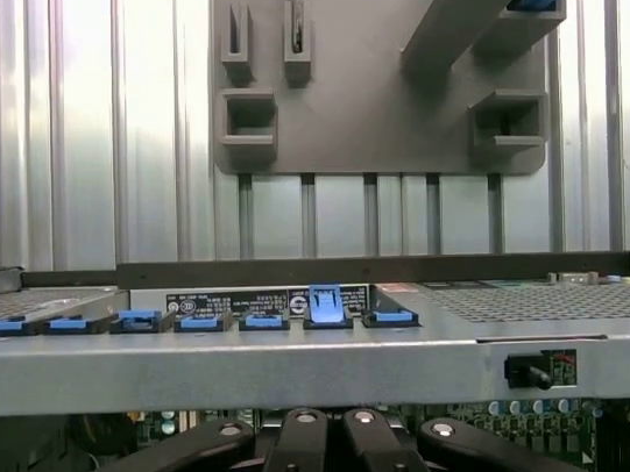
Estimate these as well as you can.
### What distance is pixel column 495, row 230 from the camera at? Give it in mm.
approx. 296 mm

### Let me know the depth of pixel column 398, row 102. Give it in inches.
approx. 11.4 in

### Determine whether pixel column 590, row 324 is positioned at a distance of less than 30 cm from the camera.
yes

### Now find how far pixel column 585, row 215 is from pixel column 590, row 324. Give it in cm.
approx. 18.7 cm

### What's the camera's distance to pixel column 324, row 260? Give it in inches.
approx. 10.9 in

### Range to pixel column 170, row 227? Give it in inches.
approx. 11.2 in

